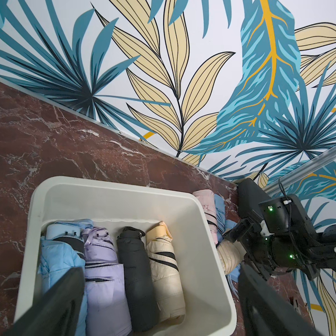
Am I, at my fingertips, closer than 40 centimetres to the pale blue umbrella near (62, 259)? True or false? True.
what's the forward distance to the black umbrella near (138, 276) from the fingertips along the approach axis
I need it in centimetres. About 15.8 centimetres.
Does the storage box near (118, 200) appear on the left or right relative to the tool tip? Left, as far as I can tell.
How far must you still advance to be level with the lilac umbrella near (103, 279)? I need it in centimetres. 13.0 centimetres from the fingertips.
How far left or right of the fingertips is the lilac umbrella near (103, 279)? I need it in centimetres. About 8.9 centimetres to the left, I think.
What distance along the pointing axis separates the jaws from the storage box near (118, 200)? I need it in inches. Close to 7.9 inches.
